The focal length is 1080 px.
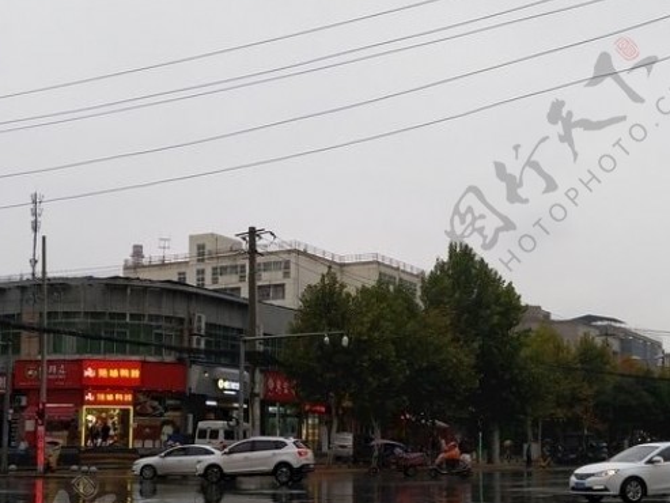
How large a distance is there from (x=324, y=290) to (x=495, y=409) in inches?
594

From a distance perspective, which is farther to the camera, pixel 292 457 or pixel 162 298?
pixel 162 298

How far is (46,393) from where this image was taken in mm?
49850

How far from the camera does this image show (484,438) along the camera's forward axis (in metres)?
72.7

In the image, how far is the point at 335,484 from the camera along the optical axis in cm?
3518

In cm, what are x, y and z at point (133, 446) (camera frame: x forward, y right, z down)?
(5065, -957, 930)

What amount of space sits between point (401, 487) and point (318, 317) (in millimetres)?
20191

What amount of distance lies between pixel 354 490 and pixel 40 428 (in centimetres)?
1566

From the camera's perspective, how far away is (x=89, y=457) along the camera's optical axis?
48741mm

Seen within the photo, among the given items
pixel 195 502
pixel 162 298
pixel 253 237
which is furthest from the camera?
pixel 162 298

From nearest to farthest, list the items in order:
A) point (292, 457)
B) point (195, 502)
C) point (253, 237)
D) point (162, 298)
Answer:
point (195, 502), point (292, 457), point (253, 237), point (162, 298)

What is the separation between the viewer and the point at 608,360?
7852 centimetres

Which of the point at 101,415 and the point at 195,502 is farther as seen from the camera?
the point at 101,415

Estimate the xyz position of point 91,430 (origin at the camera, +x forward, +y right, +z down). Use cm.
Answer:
(5114, -1168, 861)

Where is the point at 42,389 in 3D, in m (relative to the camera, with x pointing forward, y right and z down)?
(42.43, -11.61, 5.51)

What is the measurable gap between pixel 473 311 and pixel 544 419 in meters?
16.3

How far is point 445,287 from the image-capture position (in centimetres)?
6056

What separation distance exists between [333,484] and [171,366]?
62.7 ft

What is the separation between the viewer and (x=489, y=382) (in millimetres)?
61280

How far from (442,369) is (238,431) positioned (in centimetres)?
1358

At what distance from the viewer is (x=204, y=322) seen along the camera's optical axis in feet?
184

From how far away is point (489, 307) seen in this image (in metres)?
60.6

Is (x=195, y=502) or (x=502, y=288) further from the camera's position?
(x=502, y=288)
